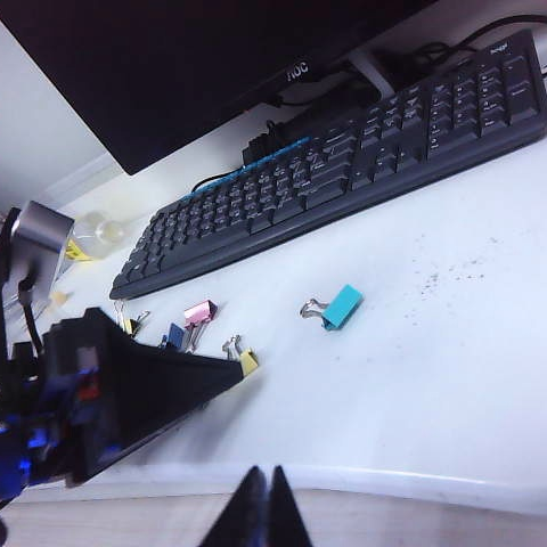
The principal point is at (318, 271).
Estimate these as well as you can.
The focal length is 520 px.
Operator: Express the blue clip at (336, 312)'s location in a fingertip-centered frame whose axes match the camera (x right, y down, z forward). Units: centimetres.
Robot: 1.9, -1.4, 20.0
